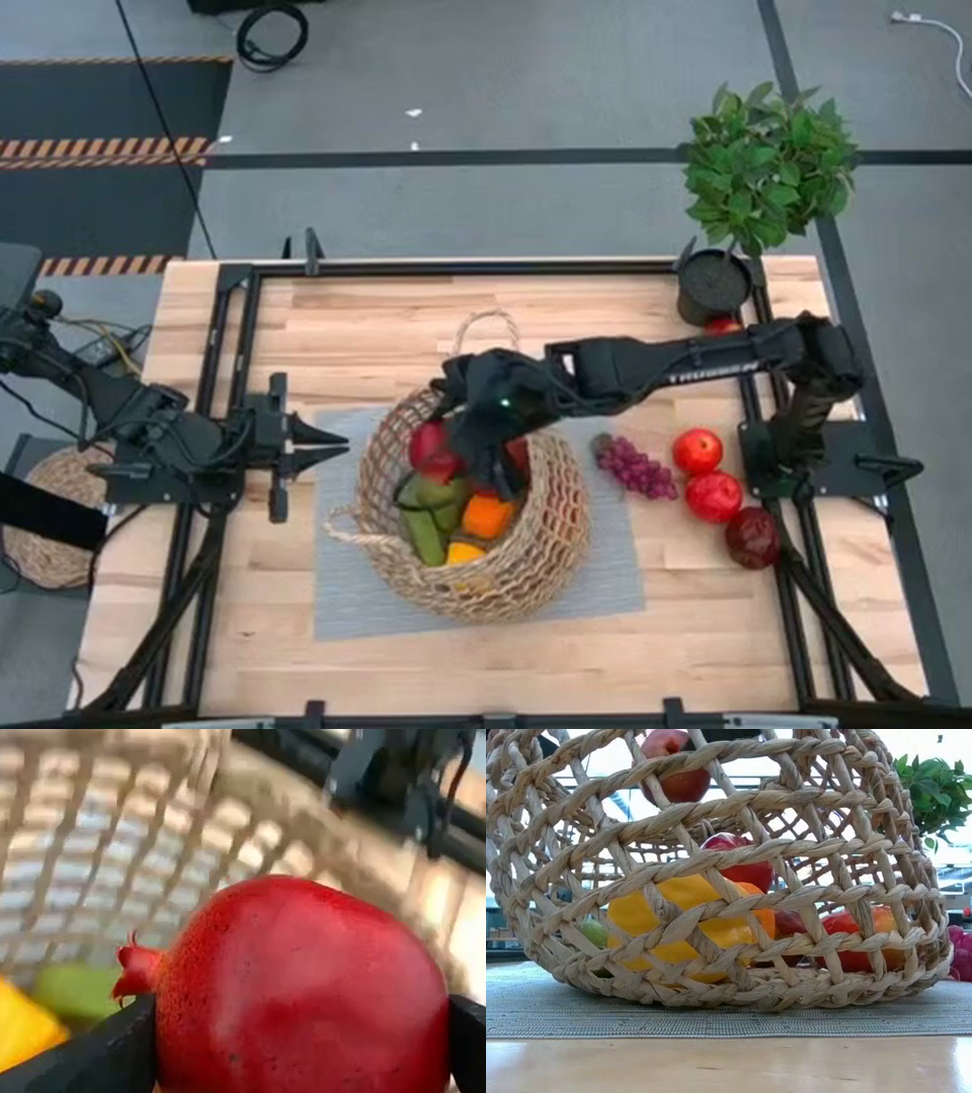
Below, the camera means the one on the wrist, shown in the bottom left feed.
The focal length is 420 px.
distance from camera to the red pomegranate near (x=301, y=1020):
0.085 metres
